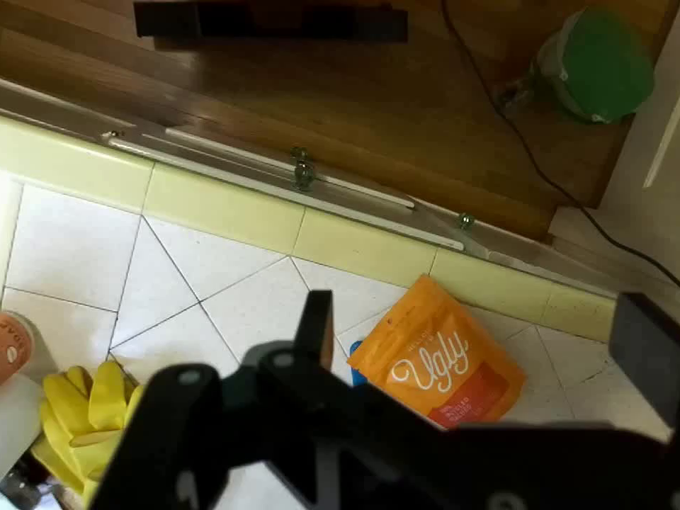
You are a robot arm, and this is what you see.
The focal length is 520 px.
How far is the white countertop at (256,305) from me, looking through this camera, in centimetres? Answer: 58.2 cm
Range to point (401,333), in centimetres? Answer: 55.4 cm
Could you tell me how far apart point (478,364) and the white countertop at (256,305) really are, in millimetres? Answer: 250 mm
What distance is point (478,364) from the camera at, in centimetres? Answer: 54.9 cm
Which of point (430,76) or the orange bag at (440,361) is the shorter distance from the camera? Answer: the orange bag at (440,361)
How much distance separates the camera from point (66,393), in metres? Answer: 0.552 m
